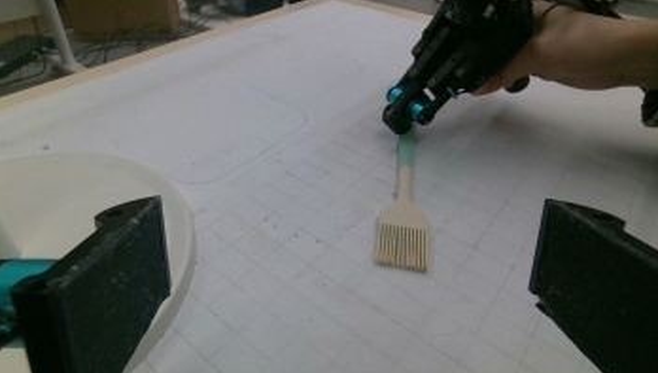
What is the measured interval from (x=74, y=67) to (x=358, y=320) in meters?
2.005

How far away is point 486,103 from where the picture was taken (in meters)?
0.424

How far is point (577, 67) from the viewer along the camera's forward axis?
12.53 inches

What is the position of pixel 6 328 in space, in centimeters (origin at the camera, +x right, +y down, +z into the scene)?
(-4.8, 2.1, 5.8)

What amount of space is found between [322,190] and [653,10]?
386.1cm

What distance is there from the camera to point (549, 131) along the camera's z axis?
38.6 cm

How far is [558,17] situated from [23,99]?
1.549ft

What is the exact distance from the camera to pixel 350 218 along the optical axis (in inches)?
10.94

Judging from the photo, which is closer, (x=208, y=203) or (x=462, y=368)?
(x=462, y=368)

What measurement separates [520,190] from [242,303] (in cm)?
22.1

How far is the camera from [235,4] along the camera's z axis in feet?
7.942

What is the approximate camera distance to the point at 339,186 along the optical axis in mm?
304

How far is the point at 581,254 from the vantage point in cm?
8.3

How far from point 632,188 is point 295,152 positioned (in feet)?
0.864

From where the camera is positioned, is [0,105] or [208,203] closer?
[208,203]

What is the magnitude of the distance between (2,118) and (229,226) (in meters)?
0.258

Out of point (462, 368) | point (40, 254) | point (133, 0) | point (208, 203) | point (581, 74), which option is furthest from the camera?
point (133, 0)

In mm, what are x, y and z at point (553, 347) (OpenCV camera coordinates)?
(114, 82, 213)

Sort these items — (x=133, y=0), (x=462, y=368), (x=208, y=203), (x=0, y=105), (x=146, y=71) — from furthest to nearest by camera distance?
(x=133, y=0) > (x=146, y=71) > (x=0, y=105) > (x=208, y=203) > (x=462, y=368)

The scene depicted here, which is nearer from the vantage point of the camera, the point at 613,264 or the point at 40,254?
the point at 613,264

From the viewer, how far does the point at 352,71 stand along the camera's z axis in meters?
0.467

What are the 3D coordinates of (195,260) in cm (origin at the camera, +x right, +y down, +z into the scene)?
(-8.0, 4.4, 24.1)

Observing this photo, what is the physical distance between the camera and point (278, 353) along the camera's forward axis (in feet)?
0.653
